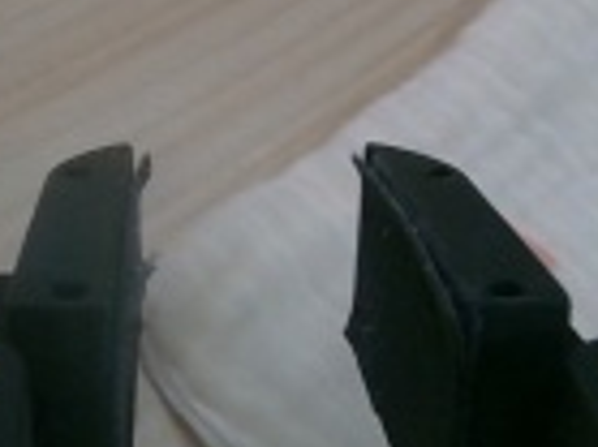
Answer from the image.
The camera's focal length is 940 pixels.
What is the distance between the camera and the spot at (96, 88) in cm?
Roughly 15.2 cm
Which of the spot at (268, 285) and the spot at (428, 131) is the camera farther from?
The spot at (428, 131)
Let me know the depth of the spot at (32, 62). Answer in cm.
Roughly 15.0 cm
Give me the direct distance from the spot at (32, 62) to the spot at (79, 139). Answer in cm.
Roughly 1.7 cm
What depth does the camera see the spot at (79, 139) at in cm?
Roughly 14.6 cm
Please tell me the depth of the spot at (410, 10) as seen from the camera. Answer in cm.
Roughly 18.4 cm
